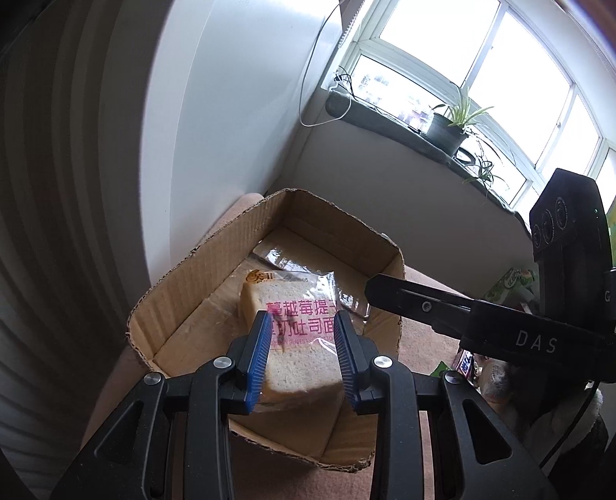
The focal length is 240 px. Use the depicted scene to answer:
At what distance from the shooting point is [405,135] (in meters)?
0.623

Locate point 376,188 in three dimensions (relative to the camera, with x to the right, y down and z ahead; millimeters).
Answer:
(225, -202, 740)

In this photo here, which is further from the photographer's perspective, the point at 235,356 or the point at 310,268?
the point at 310,268

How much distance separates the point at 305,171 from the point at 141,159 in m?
0.692

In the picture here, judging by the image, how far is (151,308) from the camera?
126mm

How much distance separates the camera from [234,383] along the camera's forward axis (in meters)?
0.070

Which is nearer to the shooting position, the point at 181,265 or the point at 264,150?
the point at 181,265

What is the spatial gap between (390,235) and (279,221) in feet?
2.033

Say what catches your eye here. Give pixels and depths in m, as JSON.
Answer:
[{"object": "open cardboard box", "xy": [215, 246], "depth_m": 0.187}, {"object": "potted plant", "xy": [447, 130], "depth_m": 0.628}]

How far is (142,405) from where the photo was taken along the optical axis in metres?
0.049

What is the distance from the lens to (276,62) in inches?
8.56

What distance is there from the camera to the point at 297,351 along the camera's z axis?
0.165 metres

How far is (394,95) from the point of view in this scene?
1.159 metres

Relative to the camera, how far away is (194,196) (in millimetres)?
203

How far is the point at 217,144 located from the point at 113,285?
0.172m

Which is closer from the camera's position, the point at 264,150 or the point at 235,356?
the point at 235,356

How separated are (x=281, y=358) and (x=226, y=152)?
20.9cm

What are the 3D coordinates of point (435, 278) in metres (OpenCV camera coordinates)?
(0.552, 0.120, 0.922)
